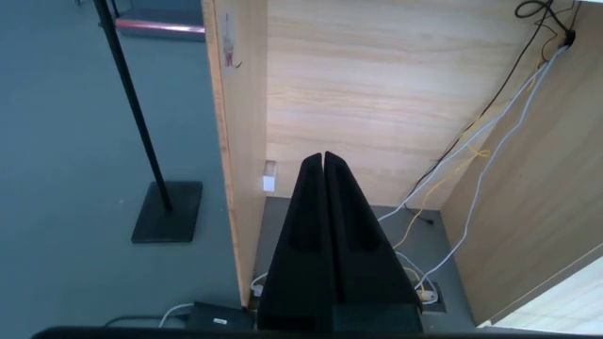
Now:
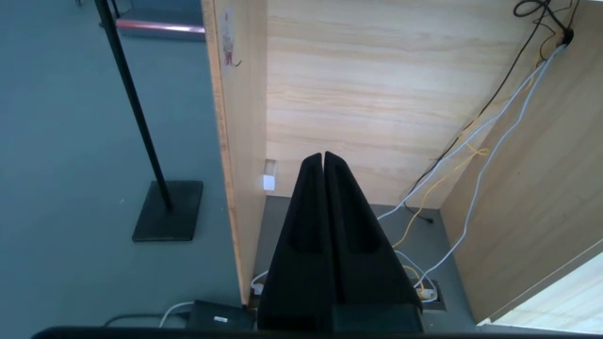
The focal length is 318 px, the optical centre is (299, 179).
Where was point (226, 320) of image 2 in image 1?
[226, 322]
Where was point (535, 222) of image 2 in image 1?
[537, 224]
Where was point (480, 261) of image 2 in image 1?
[481, 263]
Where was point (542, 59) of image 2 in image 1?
[543, 61]
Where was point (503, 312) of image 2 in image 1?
[504, 314]
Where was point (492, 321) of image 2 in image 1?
[492, 323]
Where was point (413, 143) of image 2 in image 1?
[413, 144]
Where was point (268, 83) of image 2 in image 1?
[269, 84]
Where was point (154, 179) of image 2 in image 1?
[153, 180]
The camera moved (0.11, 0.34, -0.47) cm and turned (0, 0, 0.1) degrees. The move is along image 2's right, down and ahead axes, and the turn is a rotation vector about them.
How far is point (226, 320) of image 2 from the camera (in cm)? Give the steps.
Same point in image 1: (226, 322)
Lens distortion: small
Corrected for the turn = (226, 322) rotated by (0, 0, -0.1) degrees = (226, 322)
Disparity in y = 322 - 320 = 2 px, too small to triangulate
Depth by eye ≈ 93.7 cm
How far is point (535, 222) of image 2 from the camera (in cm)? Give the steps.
Same point in image 1: (537, 224)
Lens distortion: small
Corrected for the turn = (537, 224) rotated by (0, 0, -0.1) degrees = (537, 224)
Disparity in x = 537 - 535 = 2 px, too small to triangulate
Depth by eye ≈ 82.7 cm
